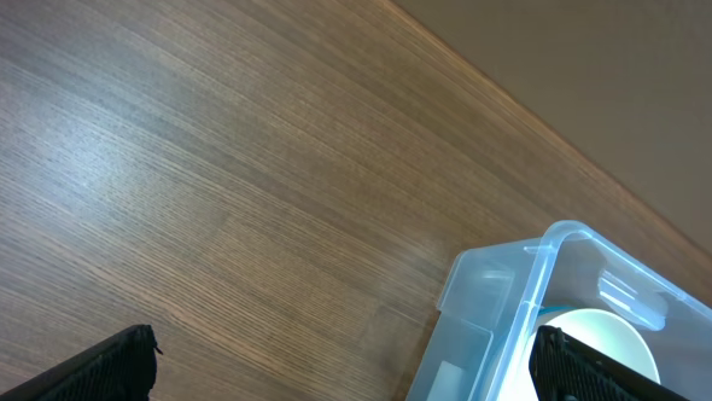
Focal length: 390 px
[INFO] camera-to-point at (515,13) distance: 36.2 centimetres.
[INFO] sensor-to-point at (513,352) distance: 25.4 centimetres.
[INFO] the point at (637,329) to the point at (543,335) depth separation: 27.5 centimetres.
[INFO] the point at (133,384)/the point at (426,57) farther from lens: The point at (426,57).
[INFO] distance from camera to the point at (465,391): 28.9 centimetres.
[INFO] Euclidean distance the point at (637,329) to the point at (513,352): 19.7 centimetres.
